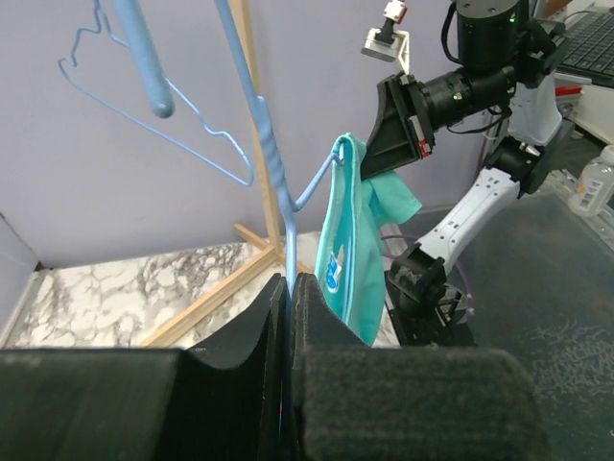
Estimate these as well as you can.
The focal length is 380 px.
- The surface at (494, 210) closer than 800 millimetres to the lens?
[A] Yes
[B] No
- A
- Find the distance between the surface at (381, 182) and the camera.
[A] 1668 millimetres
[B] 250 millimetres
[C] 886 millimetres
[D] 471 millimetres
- D
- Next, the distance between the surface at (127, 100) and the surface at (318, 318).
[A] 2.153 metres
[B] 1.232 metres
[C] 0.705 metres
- C
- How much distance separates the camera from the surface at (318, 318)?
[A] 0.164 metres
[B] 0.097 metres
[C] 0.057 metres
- B
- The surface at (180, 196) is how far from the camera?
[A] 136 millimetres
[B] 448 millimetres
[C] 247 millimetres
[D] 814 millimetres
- D
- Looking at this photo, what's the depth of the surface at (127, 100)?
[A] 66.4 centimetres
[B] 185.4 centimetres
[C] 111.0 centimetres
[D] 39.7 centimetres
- A
